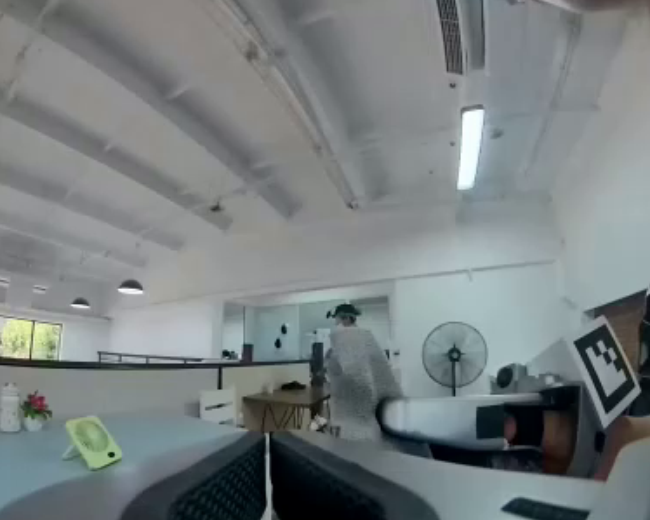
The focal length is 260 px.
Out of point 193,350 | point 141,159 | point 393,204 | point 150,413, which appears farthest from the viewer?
point 193,350

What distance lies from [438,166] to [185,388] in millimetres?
3915

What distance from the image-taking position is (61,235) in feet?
12.202

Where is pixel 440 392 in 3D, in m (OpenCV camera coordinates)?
(1.581, 1.656, 3.142)

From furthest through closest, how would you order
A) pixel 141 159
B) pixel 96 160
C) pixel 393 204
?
pixel 393 204 > pixel 141 159 > pixel 96 160

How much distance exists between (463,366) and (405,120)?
2.911 metres

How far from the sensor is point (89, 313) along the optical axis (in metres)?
4.344

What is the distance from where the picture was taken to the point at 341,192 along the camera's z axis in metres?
3.945

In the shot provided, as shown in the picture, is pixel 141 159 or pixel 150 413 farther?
pixel 141 159

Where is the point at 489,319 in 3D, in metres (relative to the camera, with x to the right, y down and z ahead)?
(2.190, 0.703, 3.268)

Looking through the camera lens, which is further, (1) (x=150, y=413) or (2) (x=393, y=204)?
(2) (x=393, y=204)

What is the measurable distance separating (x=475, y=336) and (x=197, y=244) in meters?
5.525

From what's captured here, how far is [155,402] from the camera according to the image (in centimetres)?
112.8

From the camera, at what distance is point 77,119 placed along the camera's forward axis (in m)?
2.193

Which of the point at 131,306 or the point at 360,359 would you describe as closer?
the point at 360,359

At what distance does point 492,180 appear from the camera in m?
3.584

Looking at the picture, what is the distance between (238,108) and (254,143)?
23.79 inches

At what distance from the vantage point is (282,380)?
99.91 inches

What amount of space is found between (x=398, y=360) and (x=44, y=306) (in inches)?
280.20

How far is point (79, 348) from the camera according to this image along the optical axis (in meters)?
3.906

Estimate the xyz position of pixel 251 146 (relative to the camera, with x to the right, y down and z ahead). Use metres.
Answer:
(-0.928, -1.540, 3.337)

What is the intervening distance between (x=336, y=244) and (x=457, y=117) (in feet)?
8.221

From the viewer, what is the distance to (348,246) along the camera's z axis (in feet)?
14.319
